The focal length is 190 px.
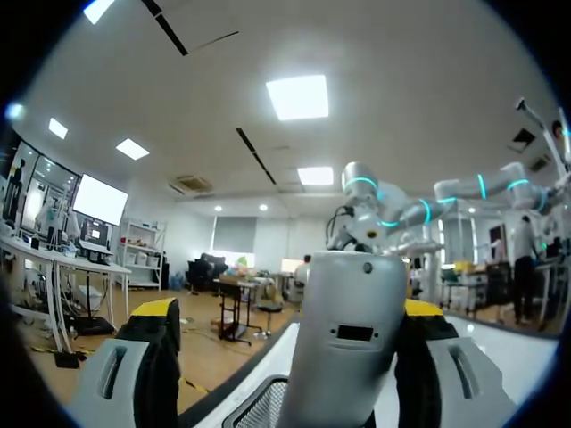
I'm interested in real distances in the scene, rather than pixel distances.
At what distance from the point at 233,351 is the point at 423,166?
3.864 metres

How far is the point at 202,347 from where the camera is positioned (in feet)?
4.935

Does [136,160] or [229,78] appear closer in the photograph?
[229,78]

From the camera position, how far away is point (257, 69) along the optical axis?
1379mm

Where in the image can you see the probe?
(350, 333)

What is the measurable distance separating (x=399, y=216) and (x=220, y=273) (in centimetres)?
505.0

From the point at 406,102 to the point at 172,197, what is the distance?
553.0 centimetres

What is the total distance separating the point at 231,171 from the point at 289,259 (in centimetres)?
268.7

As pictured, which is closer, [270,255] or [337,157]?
[337,157]

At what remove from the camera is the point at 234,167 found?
10.557 ft

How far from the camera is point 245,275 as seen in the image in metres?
2.103

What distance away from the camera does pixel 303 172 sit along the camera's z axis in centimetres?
332.2

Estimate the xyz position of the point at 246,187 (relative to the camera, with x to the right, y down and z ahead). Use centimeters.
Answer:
(-96.0, -72.7, 409.0)

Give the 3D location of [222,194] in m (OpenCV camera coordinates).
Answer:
(-1.664, -0.632, 4.450)

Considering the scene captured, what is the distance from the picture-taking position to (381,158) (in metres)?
2.662

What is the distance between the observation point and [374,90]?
58.87 inches

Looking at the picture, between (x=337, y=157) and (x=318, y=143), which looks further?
(x=337, y=157)

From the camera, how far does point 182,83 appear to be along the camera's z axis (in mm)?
1409
